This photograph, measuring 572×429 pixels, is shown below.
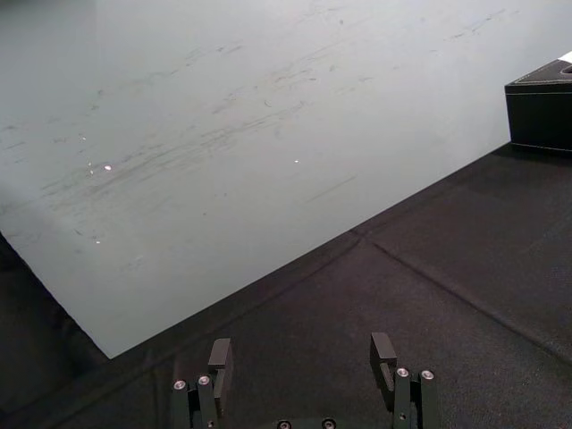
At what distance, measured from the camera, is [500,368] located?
272 millimetres

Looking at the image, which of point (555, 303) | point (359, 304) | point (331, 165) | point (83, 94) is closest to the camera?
point (555, 303)

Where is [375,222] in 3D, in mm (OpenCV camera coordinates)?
(148, 13, 607)

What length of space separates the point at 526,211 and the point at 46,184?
73.3cm

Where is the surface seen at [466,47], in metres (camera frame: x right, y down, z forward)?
(0.378, -0.355, 0.747)

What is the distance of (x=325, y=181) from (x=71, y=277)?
524mm

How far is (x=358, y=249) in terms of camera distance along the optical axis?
0.56 m

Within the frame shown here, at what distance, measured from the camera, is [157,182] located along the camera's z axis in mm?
645

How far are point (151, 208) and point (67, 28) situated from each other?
319 millimetres

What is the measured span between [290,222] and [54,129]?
0.45m

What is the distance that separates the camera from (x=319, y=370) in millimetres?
379

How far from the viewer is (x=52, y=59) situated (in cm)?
56.8

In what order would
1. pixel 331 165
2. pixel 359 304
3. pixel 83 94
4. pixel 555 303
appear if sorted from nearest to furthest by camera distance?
pixel 555 303, pixel 359 304, pixel 83 94, pixel 331 165

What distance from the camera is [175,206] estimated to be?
666 millimetres

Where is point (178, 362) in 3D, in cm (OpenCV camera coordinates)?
(-15.7, 20.9, 49.9)

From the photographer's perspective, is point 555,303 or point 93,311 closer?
point 555,303

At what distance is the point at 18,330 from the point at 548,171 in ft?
2.81

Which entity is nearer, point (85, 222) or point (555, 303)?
point (555, 303)

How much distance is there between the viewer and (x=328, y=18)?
64.5 cm

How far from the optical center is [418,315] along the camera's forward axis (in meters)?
0.38

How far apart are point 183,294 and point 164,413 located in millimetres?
312

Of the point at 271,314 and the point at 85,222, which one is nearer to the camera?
the point at 271,314

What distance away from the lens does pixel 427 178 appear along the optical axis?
0.82m
